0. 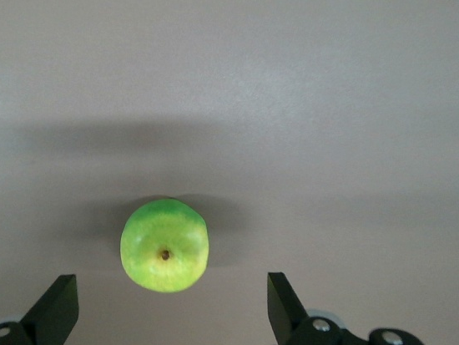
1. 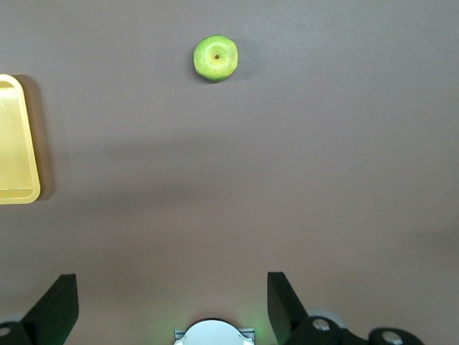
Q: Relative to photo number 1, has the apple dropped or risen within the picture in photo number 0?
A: Dropped
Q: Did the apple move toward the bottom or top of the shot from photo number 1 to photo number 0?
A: Bottom
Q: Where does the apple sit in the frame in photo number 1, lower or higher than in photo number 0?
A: Higher
